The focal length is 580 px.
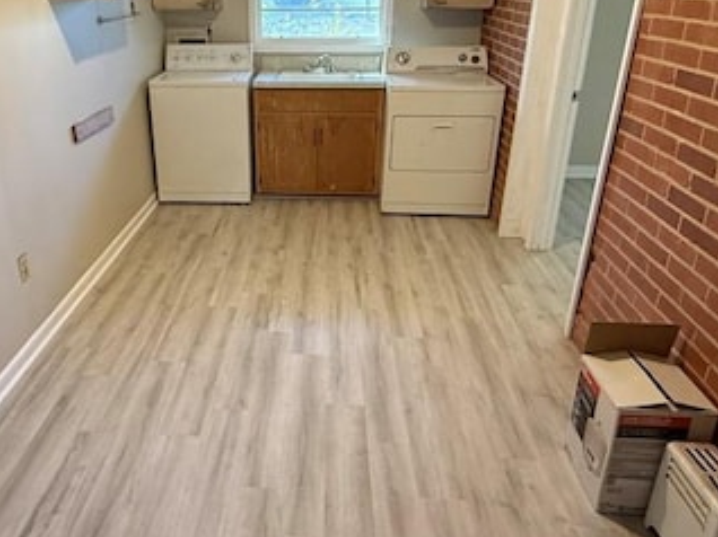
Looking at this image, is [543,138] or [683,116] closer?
[683,116]

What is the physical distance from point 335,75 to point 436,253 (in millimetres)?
1462

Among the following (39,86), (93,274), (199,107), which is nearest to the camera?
(39,86)

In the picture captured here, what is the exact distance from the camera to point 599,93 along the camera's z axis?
174 inches

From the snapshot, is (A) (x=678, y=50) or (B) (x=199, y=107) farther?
(B) (x=199, y=107)

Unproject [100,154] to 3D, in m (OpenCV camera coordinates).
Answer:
(-1.40, -0.62, 2.88)

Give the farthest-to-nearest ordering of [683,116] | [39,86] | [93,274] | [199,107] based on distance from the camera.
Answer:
[199,107]
[93,274]
[39,86]
[683,116]

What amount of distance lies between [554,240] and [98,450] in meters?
2.78

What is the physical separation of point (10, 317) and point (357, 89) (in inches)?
96.7

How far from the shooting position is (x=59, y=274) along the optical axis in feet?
8.17

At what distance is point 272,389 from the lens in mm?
2240

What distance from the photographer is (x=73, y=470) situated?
182 centimetres

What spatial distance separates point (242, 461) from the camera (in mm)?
1916

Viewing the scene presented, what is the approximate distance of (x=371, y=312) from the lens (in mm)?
2790

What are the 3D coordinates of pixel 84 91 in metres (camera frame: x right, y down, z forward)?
(-1.38, -0.89, 2.64)

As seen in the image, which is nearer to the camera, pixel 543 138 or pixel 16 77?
pixel 16 77

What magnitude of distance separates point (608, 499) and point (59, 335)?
2.15 meters

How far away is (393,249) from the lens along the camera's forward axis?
3.42 meters

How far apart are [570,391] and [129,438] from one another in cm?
163

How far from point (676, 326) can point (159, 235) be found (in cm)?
269

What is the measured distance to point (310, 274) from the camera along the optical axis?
10.2 feet

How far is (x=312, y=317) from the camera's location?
2.72 meters

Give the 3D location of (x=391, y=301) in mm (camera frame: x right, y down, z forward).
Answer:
(132, 142, 2897)
